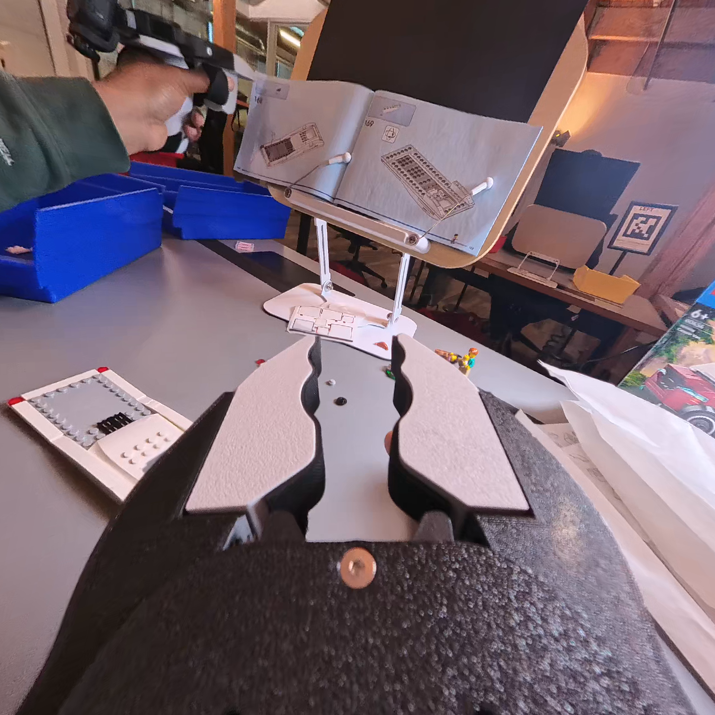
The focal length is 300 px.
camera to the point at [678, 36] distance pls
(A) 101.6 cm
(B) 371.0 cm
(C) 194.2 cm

B

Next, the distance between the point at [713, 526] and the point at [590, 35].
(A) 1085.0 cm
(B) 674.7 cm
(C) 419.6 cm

B

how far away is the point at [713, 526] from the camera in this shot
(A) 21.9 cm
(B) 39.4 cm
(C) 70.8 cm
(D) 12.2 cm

A

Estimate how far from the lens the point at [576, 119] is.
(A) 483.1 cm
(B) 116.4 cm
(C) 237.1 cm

A

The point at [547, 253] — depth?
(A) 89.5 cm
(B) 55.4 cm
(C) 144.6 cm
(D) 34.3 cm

C

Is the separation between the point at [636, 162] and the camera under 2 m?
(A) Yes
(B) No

A

